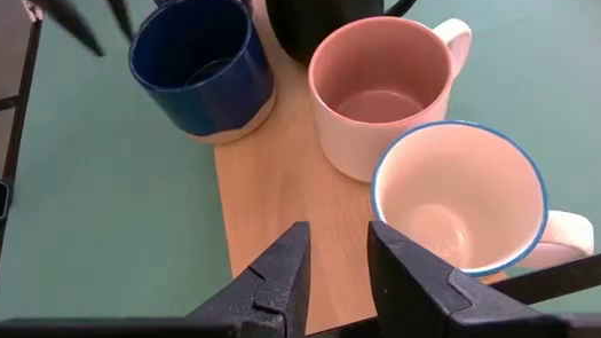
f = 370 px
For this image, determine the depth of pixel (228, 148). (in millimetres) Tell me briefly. Close to 354 mm.
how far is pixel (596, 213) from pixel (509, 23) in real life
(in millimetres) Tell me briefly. I'd say 231 mm.
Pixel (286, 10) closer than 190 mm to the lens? No.
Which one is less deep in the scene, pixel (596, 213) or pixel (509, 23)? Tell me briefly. I'd say pixel (596, 213).
